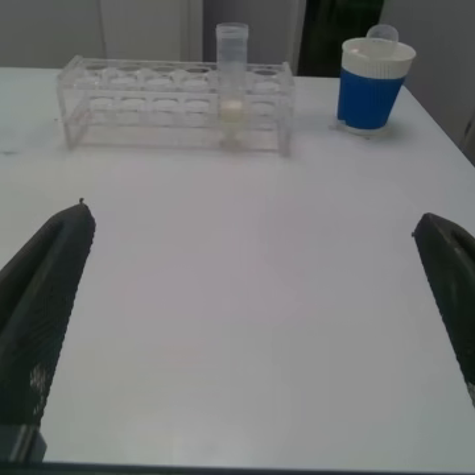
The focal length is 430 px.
Whats the length of the blue white-rimmed paper cup
Answer in millimeters. Roughly is fine. Reply in plain English.
Answer: It's 100 millimetres long.
What is the distance between the camera and the blue white-rimmed paper cup? Answer in millimeters. Roughly is fine. Reply in plain English.
Answer: The blue white-rimmed paper cup sits about 454 millimetres away.
What width must the gripper clear to close on the blue white-rimmed paper cup? Answer in millimeters. Roughly is fine. Reply in plain English.
Answer: Maybe 62 millimetres.
